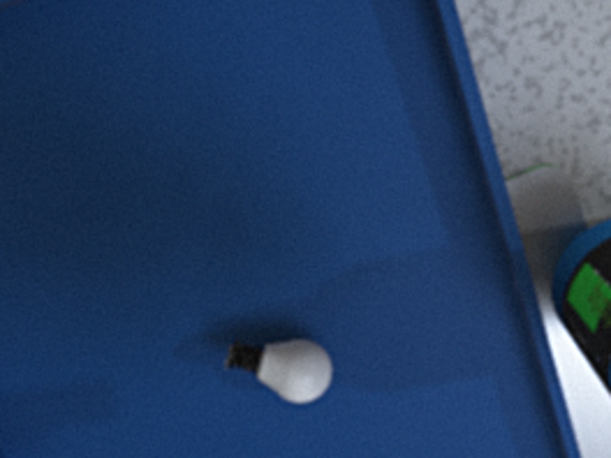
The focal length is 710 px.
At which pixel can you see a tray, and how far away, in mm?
(186, 216), 245 mm

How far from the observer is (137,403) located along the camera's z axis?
0.267 metres

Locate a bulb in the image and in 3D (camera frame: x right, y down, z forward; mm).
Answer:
(285, 366), at (-6, 47, 239)

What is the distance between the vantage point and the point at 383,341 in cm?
25.5

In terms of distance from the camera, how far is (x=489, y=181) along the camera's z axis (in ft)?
0.728

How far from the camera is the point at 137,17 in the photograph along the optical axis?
0.228 metres

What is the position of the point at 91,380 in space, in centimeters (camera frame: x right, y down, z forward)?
(-7.8, 5.6, 26.5)

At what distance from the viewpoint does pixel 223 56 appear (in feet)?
0.755

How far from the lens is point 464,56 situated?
21.2 centimetres

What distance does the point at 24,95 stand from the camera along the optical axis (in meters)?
0.237

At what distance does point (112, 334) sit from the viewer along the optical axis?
0.259m
